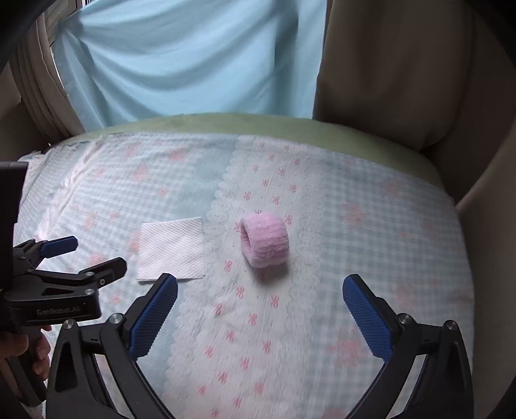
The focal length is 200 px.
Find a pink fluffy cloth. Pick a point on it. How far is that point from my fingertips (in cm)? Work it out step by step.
Where the fingertips would meet: pixel (259, 274), depth ≈ 12.9 cm
Pink fluffy cloth: pixel (264, 236), depth ≈ 22.8 cm
Forward = object depth - fingertip depth = 22.8 - 12.9 = 9.9 cm
Right of the fingertips ≈ 0.6 cm
Down from the fingertips ≈ -1.7 cm
Distance = √(forward² + right² + down²) = √(9.9² + 0.6² + (-1.7)²) = 10.1 cm
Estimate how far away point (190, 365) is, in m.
0.19
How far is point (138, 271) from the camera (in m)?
0.26
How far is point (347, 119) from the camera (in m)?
0.43
